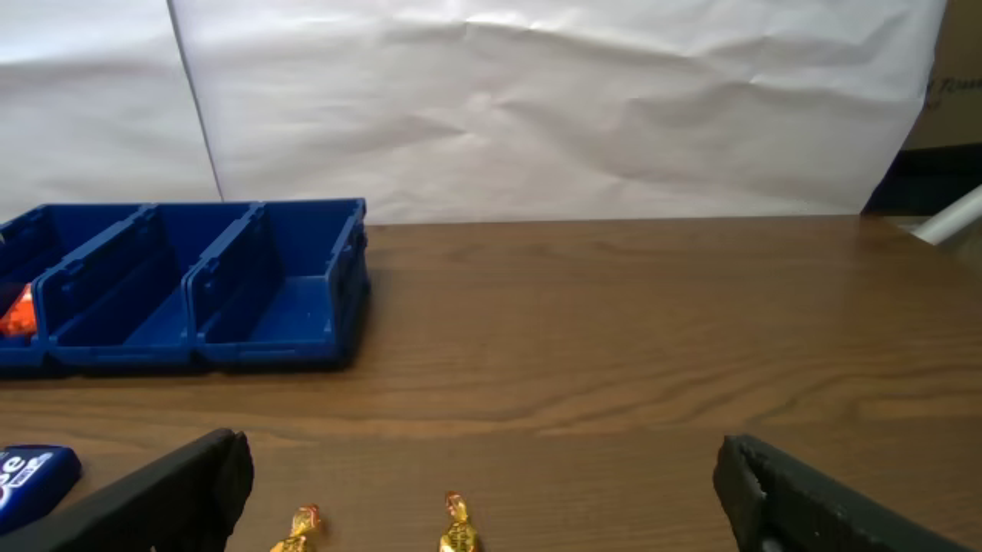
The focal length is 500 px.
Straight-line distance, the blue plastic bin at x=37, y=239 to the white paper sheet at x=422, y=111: 38 cm.
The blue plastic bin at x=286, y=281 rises 8 cm from the table.
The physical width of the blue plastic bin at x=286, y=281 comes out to 13 cm.
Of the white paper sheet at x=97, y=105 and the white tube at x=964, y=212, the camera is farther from the white tube.
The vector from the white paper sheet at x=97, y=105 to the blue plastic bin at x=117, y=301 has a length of 27 cm.
